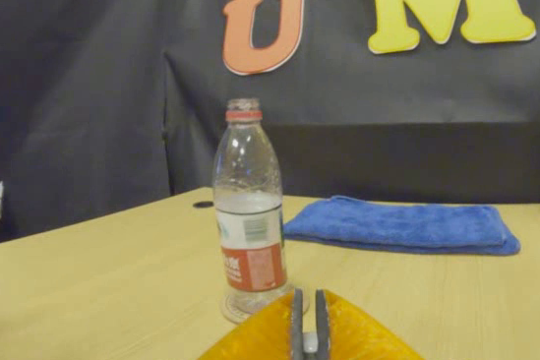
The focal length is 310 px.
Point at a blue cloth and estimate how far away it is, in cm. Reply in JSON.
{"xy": [342, 220], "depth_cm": 48.2}
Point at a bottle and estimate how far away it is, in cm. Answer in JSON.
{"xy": [246, 183], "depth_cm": 24.3}
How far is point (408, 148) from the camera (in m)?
0.630
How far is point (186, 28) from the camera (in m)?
1.019
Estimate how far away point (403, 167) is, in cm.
64.4
